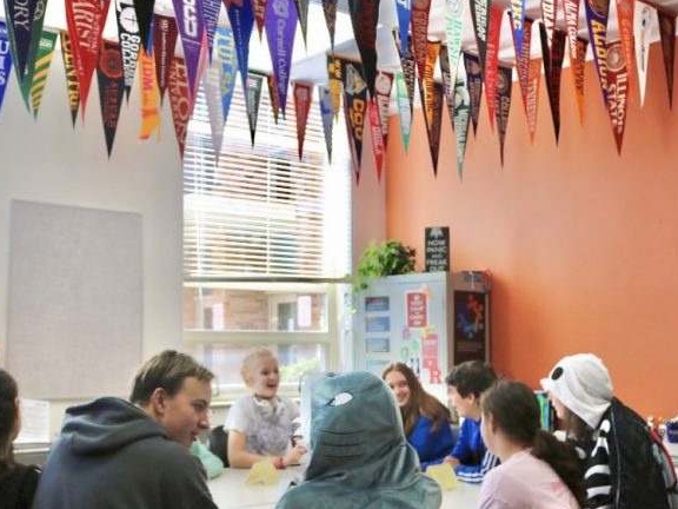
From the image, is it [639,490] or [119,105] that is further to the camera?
[119,105]

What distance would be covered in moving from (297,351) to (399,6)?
3.38 meters

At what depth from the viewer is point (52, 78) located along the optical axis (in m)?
5.15

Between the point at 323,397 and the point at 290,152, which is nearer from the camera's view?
the point at 323,397

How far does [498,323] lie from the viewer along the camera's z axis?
6.12 meters

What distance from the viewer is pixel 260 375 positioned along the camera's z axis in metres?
4.27

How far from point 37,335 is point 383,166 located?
3.15 m

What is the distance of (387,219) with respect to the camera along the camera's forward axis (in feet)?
22.6

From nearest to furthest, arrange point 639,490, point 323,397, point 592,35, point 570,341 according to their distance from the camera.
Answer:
point 323,397 < point 639,490 < point 592,35 < point 570,341

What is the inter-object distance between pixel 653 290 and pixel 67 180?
3.64 meters

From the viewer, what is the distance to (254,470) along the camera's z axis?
346 cm

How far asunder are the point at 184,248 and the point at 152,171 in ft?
1.81

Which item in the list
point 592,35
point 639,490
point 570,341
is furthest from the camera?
point 570,341

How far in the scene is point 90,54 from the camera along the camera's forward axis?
3962 mm

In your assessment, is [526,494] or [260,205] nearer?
[526,494]

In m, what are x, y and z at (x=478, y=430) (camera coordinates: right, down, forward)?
(0.65, 0.82, 3.95)

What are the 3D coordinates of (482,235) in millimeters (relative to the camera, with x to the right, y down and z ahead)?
(1034, -138, 6230)

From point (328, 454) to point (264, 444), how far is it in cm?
245

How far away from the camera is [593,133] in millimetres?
5640

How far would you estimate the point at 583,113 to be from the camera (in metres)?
5.62

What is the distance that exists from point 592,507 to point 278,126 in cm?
441

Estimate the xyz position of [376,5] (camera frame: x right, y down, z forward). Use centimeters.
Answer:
(17, -113, 393)

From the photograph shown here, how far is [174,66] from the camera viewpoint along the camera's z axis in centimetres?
508
